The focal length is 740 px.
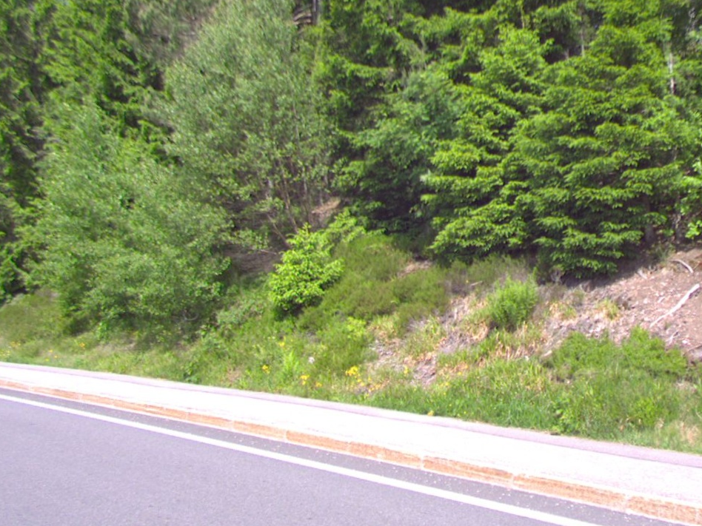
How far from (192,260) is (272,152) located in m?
2.72

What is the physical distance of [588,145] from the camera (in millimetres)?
10268

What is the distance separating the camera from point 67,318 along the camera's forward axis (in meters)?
23.6

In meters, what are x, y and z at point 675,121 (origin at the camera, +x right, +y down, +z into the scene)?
(4.68, -2.00, 10.14)

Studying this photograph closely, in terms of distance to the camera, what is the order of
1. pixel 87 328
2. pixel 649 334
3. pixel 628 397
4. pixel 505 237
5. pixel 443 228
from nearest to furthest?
pixel 628 397 → pixel 649 334 → pixel 505 237 → pixel 443 228 → pixel 87 328

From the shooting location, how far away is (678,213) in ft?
37.4

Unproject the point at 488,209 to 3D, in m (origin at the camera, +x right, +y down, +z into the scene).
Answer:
(2.34, -0.88, 12.36)

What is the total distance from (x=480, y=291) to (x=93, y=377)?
8.22 meters

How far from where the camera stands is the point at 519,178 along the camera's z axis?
40.0 feet

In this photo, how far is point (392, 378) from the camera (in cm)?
1094

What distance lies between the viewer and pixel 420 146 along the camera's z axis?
13.3 meters

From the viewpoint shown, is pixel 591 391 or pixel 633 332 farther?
pixel 633 332

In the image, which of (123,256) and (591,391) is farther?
(123,256)

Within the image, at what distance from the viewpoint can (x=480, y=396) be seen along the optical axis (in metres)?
9.36

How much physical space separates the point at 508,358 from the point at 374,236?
19.2 feet

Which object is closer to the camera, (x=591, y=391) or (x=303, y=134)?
(x=591, y=391)

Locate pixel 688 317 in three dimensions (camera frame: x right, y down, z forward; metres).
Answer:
(4.32, 0.68, 8.94)

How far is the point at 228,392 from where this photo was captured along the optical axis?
12.4 m

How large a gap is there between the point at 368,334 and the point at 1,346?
55.6 ft

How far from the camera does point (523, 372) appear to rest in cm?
927

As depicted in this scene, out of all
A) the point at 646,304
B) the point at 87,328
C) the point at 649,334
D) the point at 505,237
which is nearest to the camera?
the point at 649,334

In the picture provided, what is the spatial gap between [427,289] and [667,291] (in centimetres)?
400

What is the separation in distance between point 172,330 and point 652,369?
11.5 meters
